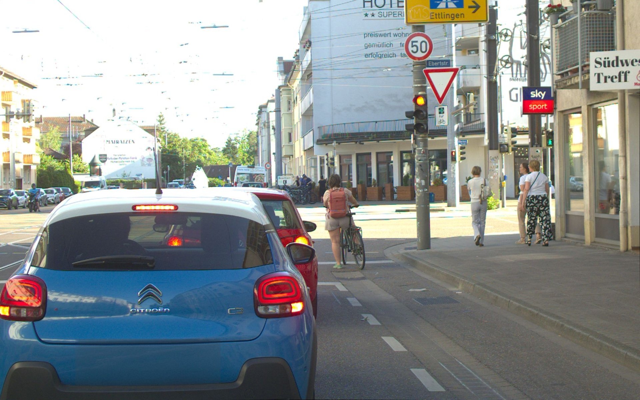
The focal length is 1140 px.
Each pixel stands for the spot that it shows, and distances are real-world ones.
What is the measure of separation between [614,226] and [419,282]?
498 centimetres

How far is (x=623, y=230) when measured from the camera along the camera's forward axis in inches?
790

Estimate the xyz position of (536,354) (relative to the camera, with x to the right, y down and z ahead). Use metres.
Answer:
(1.91, 1.38, 9.97)

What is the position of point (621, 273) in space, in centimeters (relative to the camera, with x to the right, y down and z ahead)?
(414, 106, 1562)

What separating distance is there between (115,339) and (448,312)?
821cm

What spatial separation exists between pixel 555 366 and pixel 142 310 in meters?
4.68

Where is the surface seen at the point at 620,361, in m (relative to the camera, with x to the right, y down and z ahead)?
(2.48, 1.34, 9.37)

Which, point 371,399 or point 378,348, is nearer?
point 371,399

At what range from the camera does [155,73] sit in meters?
40.7

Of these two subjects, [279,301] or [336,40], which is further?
[336,40]

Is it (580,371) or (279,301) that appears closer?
(279,301)

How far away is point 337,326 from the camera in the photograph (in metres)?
12.2

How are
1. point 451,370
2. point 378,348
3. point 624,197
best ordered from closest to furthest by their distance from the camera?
1. point 451,370
2. point 378,348
3. point 624,197

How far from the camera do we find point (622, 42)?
19048 mm

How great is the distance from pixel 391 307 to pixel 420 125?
199 ft

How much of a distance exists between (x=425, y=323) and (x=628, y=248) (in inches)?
311

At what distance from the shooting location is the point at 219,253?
5750 millimetres

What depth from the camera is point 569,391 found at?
8.31 meters

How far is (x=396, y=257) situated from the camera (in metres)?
22.7

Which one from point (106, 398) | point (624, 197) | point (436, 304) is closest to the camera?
point (106, 398)

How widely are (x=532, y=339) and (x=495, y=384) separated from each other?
223 centimetres

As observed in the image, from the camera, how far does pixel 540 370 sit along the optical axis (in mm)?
9259

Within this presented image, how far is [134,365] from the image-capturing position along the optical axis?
5563mm
